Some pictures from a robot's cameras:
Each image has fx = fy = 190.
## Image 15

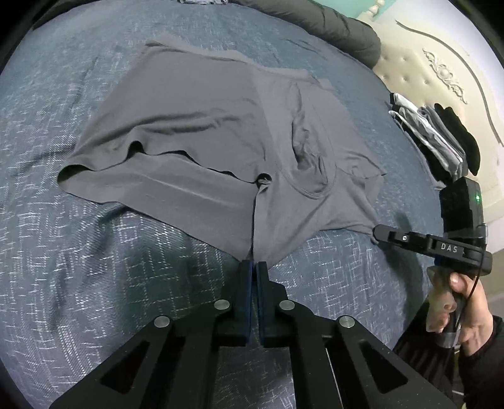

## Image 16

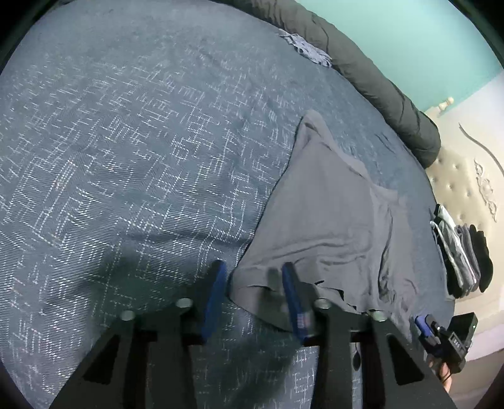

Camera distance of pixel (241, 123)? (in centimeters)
16.2 cm from the camera.
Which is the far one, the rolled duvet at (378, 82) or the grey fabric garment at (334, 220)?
I'd go with the rolled duvet.
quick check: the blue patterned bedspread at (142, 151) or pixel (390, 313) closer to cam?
The blue patterned bedspread at (142, 151) is closest.
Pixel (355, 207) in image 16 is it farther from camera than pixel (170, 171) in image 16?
yes
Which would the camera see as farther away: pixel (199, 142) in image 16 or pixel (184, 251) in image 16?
Pixel (199, 142) in image 16 is further away.
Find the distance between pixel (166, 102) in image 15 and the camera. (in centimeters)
Maybe 14.3 cm.
